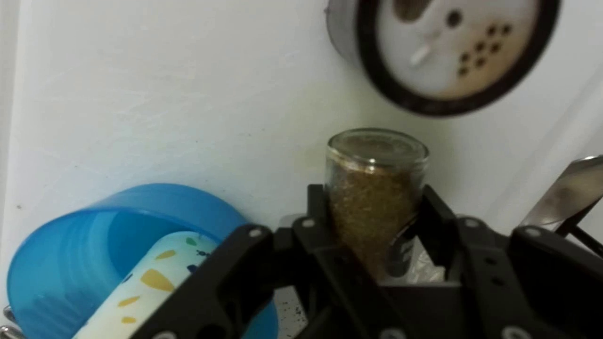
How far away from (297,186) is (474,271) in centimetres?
10.2

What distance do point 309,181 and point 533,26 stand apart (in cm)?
12.5

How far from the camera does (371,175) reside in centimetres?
13.0

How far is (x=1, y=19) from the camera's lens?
15.2 centimetres

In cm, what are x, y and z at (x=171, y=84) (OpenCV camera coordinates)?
(-6.2, -4.0, 16.1)

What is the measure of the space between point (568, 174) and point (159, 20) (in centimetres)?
22.3

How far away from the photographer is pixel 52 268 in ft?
0.552

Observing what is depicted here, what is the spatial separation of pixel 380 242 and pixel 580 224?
180 millimetres

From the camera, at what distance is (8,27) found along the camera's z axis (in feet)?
0.503

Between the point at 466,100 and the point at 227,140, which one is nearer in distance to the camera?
the point at 466,100

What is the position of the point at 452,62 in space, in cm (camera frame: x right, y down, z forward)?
(2.9, -2.1, 6.7)

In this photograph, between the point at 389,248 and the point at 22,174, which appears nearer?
the point at 389,248

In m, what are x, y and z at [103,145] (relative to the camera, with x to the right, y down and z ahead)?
(-0.101, -0.013, 0.174)

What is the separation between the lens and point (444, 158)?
0.171 meters

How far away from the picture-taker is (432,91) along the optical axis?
0.070 metres

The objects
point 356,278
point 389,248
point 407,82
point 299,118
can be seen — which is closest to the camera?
point 407,82

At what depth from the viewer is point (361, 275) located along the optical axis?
92 mm

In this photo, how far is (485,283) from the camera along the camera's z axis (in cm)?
8.8

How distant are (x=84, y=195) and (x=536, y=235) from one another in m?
0.209

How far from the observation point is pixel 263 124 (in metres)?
0.167

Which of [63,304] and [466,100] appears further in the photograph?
[63,304]

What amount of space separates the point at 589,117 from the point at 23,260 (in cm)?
26.0

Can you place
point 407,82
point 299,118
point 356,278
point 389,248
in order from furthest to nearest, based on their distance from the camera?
point 299,118
point 389,248
point 356,278
point 407,82
